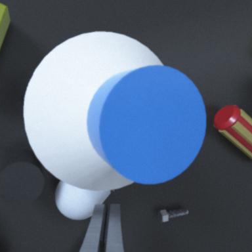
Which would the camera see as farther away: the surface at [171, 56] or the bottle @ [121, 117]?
The surface at [171, 56].

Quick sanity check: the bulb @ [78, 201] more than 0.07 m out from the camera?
Yes.

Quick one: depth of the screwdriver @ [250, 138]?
0.218 m.

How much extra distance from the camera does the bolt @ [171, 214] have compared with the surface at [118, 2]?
0.032 m.

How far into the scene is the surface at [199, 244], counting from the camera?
0.246 m.

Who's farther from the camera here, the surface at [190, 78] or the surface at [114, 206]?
The surface at [190, 78].

